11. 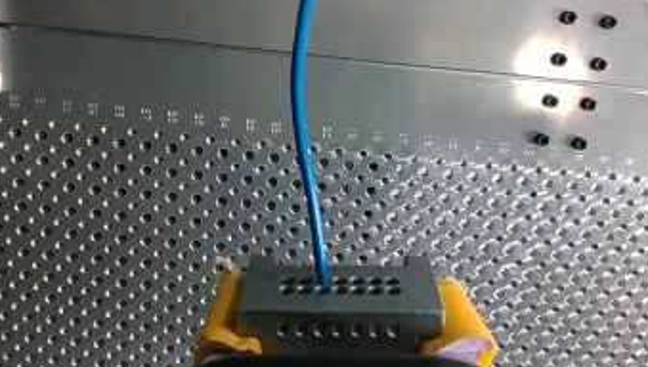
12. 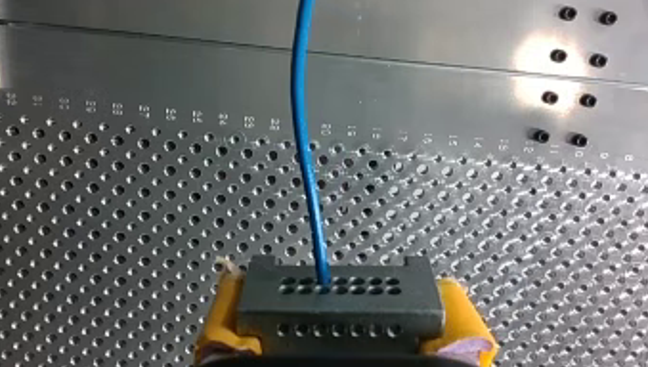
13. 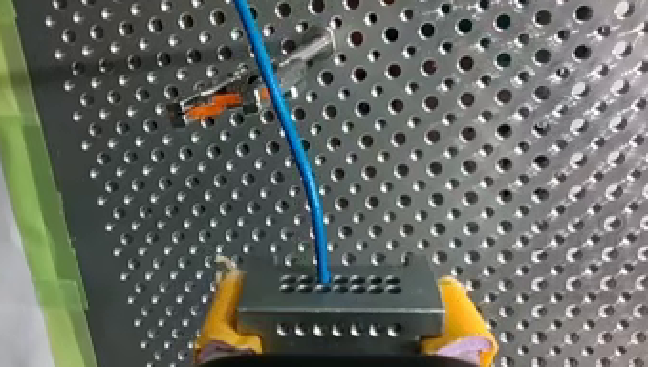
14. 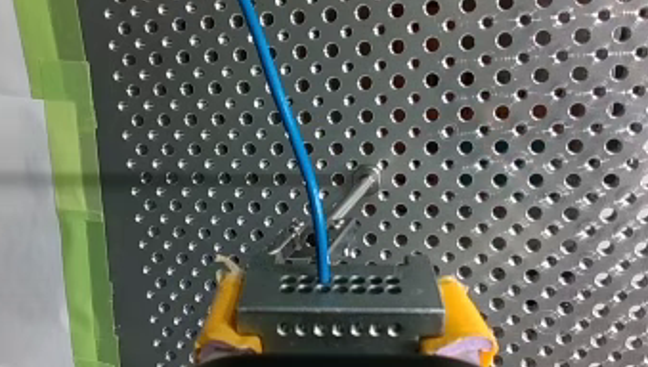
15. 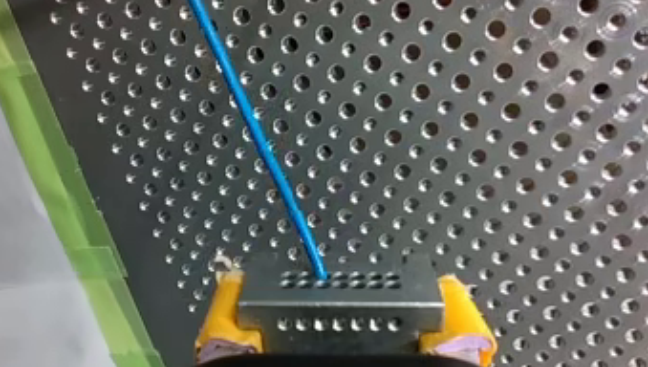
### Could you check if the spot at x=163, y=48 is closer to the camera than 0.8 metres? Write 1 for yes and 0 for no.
1

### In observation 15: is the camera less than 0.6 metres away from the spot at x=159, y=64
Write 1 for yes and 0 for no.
1

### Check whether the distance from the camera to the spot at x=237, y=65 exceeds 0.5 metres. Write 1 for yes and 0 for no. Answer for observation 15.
0

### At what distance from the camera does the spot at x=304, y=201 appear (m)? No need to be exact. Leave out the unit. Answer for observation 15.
0.34

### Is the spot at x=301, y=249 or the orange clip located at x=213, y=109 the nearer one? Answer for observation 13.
orange clip located at x=213, y=109

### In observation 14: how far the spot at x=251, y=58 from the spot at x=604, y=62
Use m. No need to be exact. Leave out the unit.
0.21

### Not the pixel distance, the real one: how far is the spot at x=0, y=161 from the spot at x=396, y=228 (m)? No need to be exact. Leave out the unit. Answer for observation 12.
0.32

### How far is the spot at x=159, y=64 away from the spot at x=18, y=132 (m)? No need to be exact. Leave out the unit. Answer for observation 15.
0.12

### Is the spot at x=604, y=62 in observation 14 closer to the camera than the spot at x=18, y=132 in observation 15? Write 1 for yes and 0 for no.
1

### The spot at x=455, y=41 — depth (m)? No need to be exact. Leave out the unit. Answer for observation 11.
0.43

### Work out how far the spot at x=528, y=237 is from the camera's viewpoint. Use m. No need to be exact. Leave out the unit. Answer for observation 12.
0.47

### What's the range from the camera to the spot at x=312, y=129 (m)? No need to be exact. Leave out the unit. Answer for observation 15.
0.32

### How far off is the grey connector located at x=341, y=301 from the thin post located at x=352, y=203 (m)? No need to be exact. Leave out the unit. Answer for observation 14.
0.20

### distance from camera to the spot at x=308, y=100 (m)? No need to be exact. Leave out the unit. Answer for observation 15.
0.31

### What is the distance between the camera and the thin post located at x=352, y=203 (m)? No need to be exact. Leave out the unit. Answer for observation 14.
0.31

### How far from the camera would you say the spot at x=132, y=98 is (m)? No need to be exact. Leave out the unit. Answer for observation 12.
0.44

